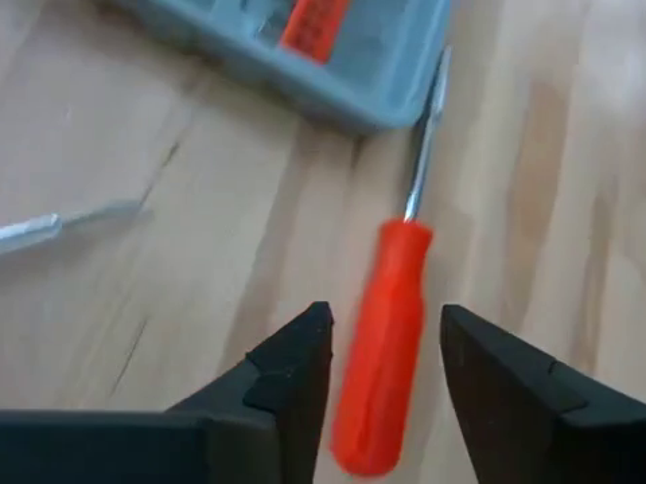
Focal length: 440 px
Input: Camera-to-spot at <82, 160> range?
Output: 13.5 centimeters, roughly.
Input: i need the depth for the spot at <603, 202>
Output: The spot at <603, 202> sits about 22.2 centimeters away.
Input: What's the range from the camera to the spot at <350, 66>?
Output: Its depth is about 16.0 centimeters.
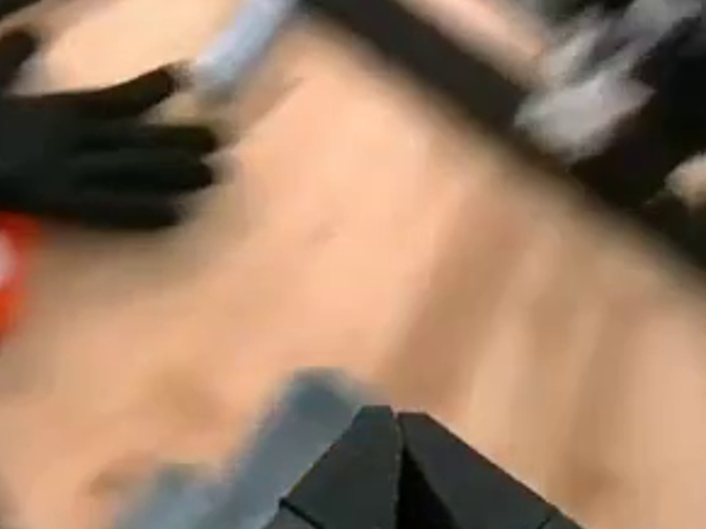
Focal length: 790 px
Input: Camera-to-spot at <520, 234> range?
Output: 52.3 centimeters, roughly.
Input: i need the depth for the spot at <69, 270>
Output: The spot at <69, 270> sits about 35.4 centimeters away.
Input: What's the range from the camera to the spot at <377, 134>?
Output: Its depth is about 52.2 centimeters.
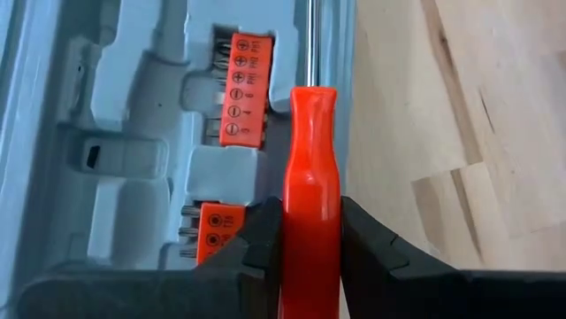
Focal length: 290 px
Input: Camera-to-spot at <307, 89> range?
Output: 9.7 centimeters, roughly.
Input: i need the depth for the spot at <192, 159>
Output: The spot at <192, 159> sits about 11.1 centimeters away.
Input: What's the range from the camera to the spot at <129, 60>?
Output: Its depth is about 11.5 centimeters.
